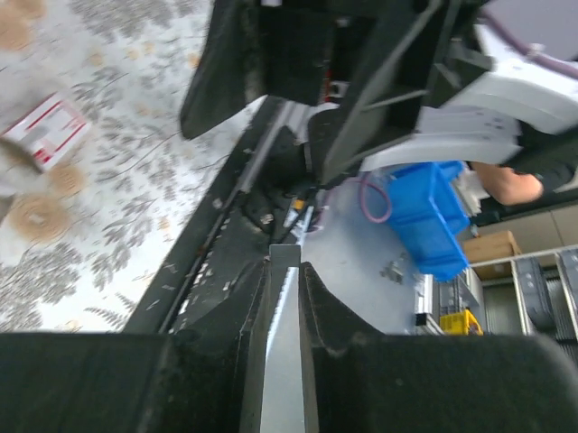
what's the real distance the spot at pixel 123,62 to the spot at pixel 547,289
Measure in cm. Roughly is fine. approx 324cm
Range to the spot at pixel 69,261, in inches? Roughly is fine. Looks like 11in.
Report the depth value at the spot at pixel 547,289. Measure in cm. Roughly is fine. Somewhere near 268cm.
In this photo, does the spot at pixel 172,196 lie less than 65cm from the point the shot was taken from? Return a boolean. True
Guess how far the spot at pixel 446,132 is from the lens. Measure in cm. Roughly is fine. 42cm from the camera.
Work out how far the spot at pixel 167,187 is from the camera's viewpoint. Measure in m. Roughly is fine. It's 0.38m away.
